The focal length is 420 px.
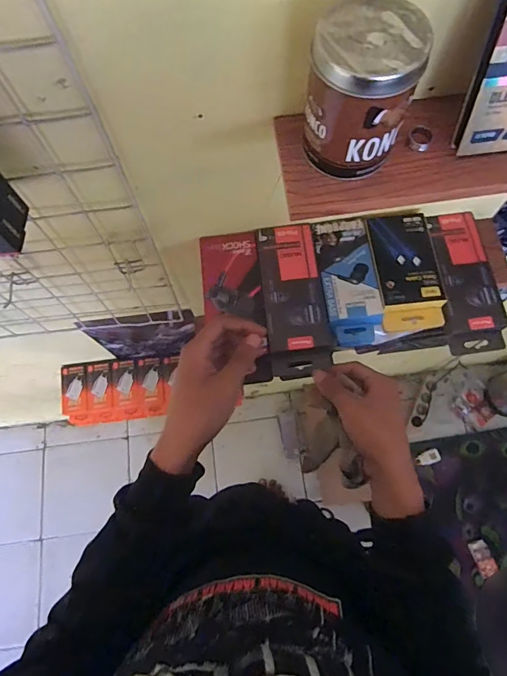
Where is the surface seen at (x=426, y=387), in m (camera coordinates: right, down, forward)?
(0.601, 0.170, 1.447)

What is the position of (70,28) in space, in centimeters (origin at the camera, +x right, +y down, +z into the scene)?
(-12.2, -20.6, 27.8)

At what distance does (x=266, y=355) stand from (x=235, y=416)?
40.90 inches

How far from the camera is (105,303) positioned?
0.650 meters

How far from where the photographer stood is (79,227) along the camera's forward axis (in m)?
0.495

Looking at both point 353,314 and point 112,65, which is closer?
point 112,65

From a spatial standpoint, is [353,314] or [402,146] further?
[353,314]

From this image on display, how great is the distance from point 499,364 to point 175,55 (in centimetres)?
167.3

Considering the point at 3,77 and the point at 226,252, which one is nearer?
the point at 3,77

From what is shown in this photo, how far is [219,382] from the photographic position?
393 mm

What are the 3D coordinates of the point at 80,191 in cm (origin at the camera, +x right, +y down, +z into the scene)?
(-17.3, -14.7, 41.9)

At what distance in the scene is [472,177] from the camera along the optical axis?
342 mm

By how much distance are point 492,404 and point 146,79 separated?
155.1 centimetres

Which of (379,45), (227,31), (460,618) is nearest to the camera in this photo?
(379,45)

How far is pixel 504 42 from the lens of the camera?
0.910 feet

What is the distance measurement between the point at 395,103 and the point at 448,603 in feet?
5.068

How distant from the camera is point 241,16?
0.285 metres

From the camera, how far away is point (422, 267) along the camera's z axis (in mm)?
500

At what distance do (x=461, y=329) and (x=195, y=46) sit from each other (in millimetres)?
413

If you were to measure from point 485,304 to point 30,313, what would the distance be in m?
0.645

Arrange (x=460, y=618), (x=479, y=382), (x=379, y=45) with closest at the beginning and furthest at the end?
1. (x=379, y=45)
2. (x=460, y=618)
3. (x=479, y=382)

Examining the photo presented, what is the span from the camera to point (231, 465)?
4.851ft

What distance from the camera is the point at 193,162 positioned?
1.376ft
